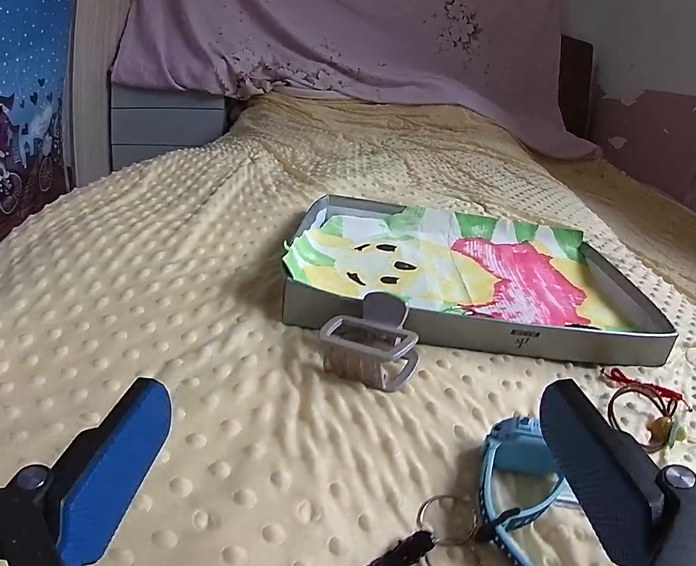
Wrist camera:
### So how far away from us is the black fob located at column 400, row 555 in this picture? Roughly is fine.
Roughly 18 cm

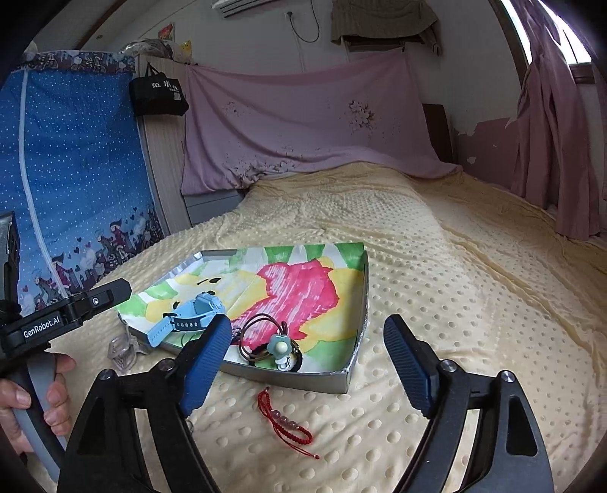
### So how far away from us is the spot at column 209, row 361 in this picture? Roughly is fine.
Roughly 8 cm

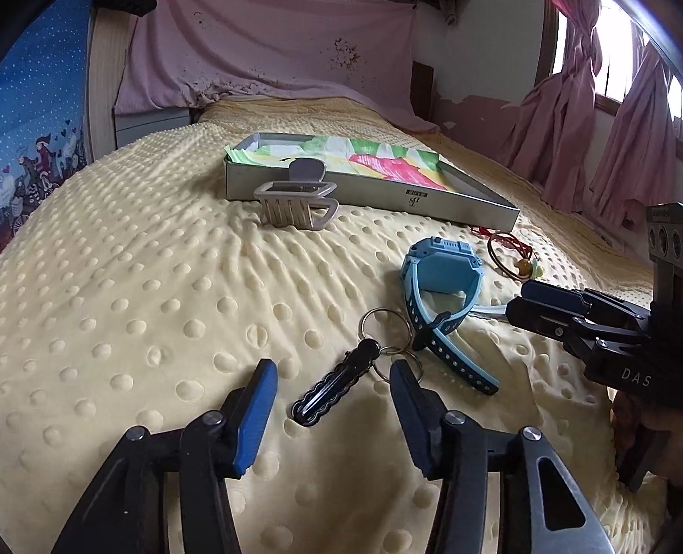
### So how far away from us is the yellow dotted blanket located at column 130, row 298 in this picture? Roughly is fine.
Roughly 11 cm

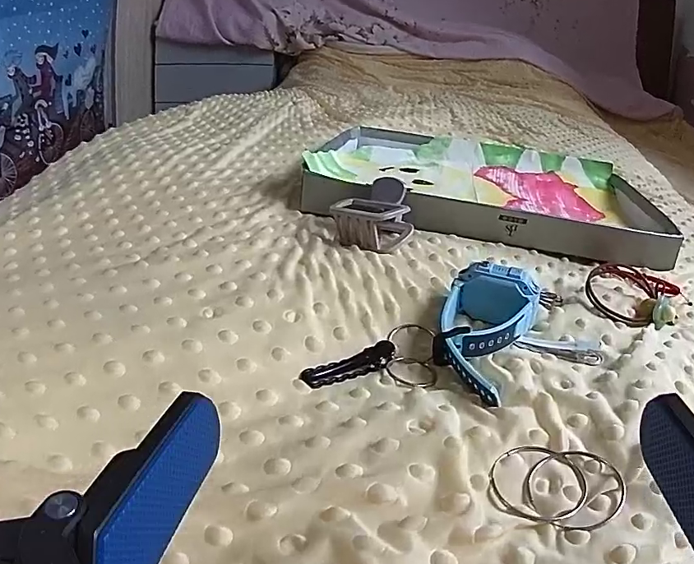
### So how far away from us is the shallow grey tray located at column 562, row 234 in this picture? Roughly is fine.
Roughly 39 cm

